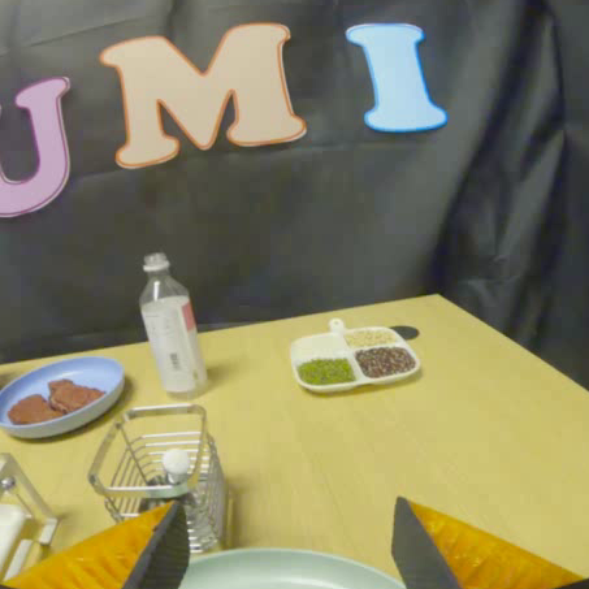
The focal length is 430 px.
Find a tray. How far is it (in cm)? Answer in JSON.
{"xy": [323, 345], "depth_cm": 60.8}
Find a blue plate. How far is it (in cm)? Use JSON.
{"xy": [91, 371], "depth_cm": 59.9}
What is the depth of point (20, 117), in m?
0.61
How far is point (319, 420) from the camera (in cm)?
46.7
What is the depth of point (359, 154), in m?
0.76
